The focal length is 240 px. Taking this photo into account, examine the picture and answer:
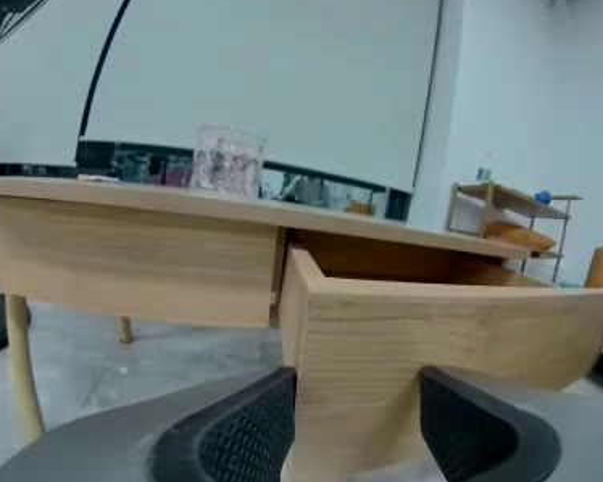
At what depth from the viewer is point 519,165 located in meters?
1.06

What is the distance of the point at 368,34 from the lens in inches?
41.30

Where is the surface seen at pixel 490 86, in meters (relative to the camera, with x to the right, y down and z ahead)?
(0.990, -0.883, 0.959)

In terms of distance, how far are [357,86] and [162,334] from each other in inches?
53.29

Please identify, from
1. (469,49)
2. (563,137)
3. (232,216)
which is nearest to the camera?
(232,216)

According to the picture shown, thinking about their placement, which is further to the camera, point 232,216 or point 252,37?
point 252,37

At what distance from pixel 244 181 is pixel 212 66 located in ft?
3.58

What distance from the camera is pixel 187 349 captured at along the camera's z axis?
70.0cm

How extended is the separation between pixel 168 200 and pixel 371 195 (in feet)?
4.28

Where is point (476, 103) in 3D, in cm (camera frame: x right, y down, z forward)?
(87.3, -73.9, 97.0)

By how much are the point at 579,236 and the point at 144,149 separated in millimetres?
2459

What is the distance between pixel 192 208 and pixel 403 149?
1265 mm

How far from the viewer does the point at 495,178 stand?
41.66 inches

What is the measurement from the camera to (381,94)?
112.2 cm

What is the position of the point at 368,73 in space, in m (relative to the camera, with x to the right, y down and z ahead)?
(0.311, -0.877, 1.094)

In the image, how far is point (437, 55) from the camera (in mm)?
1090

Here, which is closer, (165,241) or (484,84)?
(165,241)

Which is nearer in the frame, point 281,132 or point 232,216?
point 232,216

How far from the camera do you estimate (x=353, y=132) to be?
1148 millimetres

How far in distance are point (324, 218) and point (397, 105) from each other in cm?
125.8

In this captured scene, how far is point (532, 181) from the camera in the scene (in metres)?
1.10

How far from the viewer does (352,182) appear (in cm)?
120.8

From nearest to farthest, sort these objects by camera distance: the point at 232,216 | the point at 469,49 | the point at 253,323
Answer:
1. the point at 232,216
2. the point at 253,323
3. the point at 469,49
